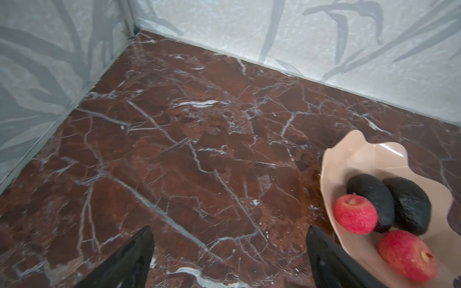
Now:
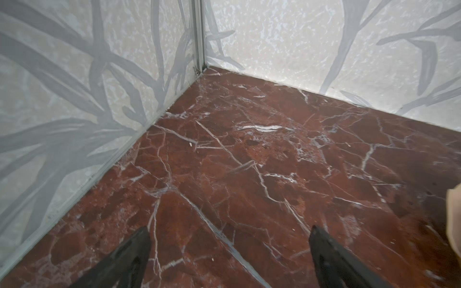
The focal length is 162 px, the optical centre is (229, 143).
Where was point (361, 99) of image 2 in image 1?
[294, 68]
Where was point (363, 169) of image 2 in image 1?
[282, 135]
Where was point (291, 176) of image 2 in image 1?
[222, 148]
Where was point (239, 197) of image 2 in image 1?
[173, 173]
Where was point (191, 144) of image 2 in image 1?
[123, 127]
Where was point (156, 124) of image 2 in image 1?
[80, 108]
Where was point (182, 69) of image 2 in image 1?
[107, 35]
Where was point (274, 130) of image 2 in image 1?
[210, 105]
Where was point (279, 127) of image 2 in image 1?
[215, 102]
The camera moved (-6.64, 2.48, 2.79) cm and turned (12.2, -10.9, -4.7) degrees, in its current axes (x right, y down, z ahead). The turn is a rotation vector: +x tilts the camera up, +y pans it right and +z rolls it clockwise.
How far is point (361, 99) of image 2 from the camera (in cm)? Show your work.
Same point in image 1: (294, 68)
Lens distortion: small, but non-square pixels can throw off triangulation
Depth ≈ 45.4 cm
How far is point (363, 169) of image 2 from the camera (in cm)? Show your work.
Same point in image 1: (282, 135)
Lens distortion: small
With the camera's turn undone = (282, 135) rotated by (-12.2, 10.9, 4.7) degrees = (319, 177)
Shift in x = 319 − 363 = -44 px
Pixels from centre = 319 − 229 = 90 px
Depth = (focal length × move right − pixels from centre × move ahead) / shift = (162 × (-6.64) − 90 × 2.79) / (-44) = (-1075.68 − 251.1) / (-44) = -1326.78 / (-44) = 30.2 cm
